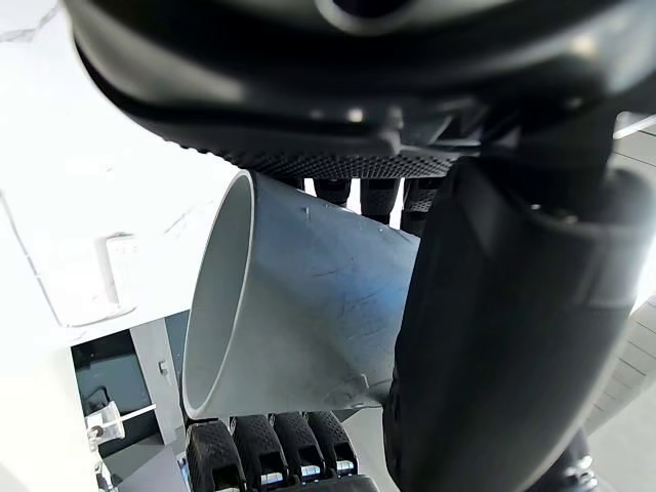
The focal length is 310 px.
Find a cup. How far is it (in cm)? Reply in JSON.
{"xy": [309, 309], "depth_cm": 8.2}
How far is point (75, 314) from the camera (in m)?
0.818
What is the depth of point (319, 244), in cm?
8.7
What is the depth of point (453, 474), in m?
0.067
